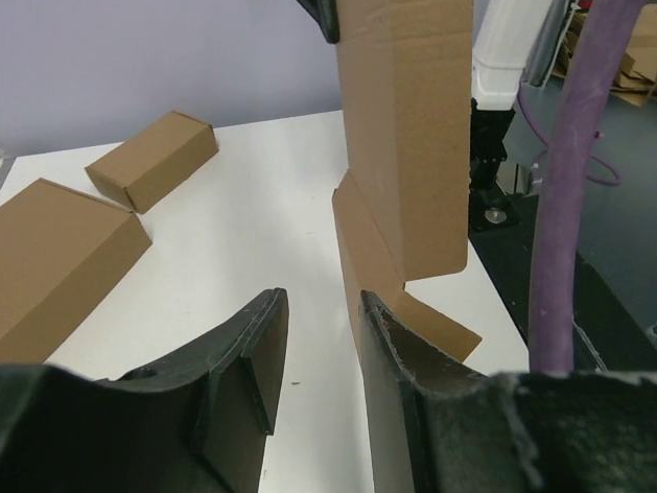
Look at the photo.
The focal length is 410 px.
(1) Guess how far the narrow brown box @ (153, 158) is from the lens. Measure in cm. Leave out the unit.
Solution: 62.4
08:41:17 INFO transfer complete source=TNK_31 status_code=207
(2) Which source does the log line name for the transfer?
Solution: The log line names TNK_31 as the source.
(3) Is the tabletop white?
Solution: Yes, the tabletop is white.
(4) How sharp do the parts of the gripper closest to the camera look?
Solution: The closest dark parts along the bottom edge look a bit blurry.
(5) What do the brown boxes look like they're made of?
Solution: Brown cardboard
